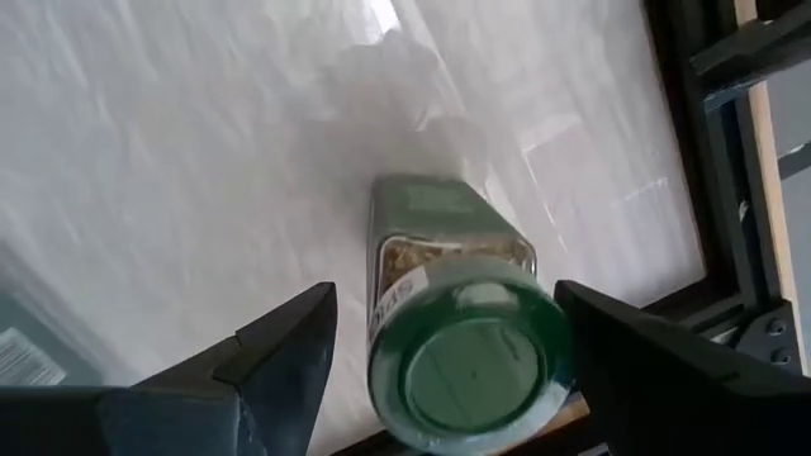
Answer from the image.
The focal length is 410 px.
Q: camera view, up or down, to get the fingers pointed at the black frame rail near 721,51
Reply in plain English.
A: As shown by the wrist cam, the gripper reaches the black frame rail near 721,51 in aim by moving up.
Q: How much space is there between your fingertips and the green-lidded jar near 463,342? Reply in plain English.
A: The Euclidean distance from the gripper fingertips to the green-lidded jar near 463,342 is 3.2 centimetres.
Q: How far apart sideways are the gripper tips and the black frame rail near 721,51, and in what direction? Reply in plain English.
A: The horizontal offset in the image from the tool tip to the black frame rail near 721,51 is 10.8 centimetres to the right.
Q: How far does the TCP still need to travel forward to reach the level of the black frame rail near 721,51? Reply in plain English.
A: Only counting the approach direction, the black frame rail near 721,51 is forward of the fingertip plane by 7.2 centimetres.
